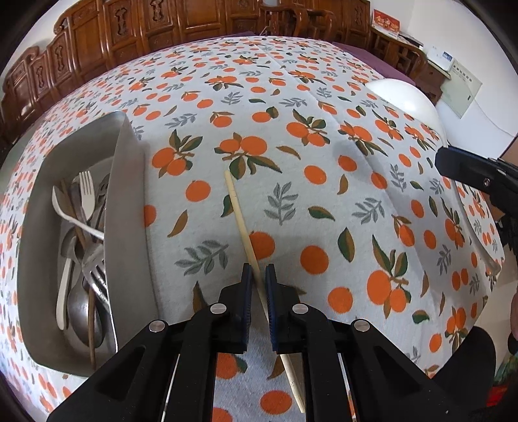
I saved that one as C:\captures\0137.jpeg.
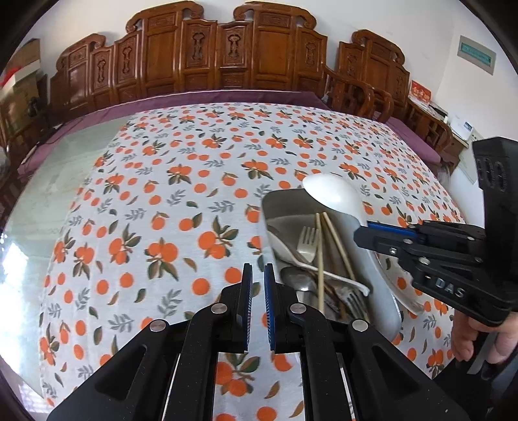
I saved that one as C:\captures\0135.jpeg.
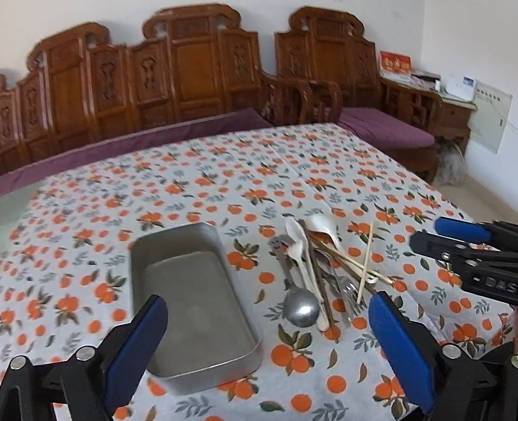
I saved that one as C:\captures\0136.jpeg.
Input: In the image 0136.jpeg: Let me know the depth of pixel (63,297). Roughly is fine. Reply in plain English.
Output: Measured from the camera, pixel (63,297) is 319 millimeters away.
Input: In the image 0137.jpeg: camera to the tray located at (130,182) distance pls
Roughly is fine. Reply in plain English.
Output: Relative to the camera, the tray located at (130,182) sits at a depth of 126 millimeters.
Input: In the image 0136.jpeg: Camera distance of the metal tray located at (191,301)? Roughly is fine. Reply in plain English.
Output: The estimated depth of the metal tray located at (191,301) from the camera is 326 millimeters.
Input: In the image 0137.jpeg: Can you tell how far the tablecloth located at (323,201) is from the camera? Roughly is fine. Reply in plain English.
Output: Looking through the camera, the tablecloth located at (323,201) is about 156 millimeters away.
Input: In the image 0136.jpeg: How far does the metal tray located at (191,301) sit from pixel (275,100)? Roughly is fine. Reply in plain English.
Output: The direct distance between pixel (275,100) and the metal tray located at (191,301) works out to 1079 millimeters.
